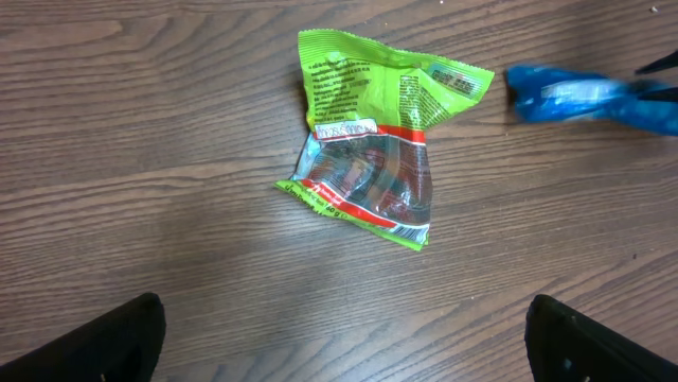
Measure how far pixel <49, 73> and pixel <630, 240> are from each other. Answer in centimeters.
54.6 centimeters.
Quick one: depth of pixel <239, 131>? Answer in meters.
0.284 meters.
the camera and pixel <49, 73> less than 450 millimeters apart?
Yep.
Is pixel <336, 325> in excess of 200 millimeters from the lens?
Yep.
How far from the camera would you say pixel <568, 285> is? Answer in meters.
0.335 meters.
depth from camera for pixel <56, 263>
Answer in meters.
0.257 meters.
